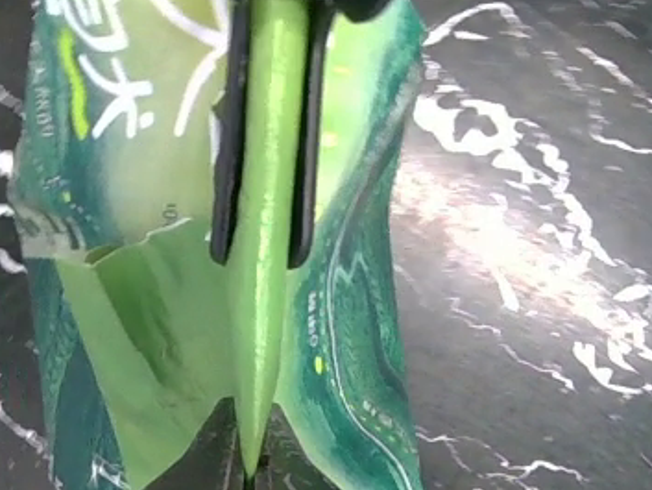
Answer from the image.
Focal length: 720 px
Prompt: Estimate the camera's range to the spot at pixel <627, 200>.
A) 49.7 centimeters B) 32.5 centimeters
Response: B

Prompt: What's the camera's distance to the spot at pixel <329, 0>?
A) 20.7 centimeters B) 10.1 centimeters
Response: B

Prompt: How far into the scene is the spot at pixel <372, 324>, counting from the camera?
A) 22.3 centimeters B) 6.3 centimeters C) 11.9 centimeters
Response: A

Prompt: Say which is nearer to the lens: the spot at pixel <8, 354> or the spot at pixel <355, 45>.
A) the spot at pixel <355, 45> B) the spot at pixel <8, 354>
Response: A

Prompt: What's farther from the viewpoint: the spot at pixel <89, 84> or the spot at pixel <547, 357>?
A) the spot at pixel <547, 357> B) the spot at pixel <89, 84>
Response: A

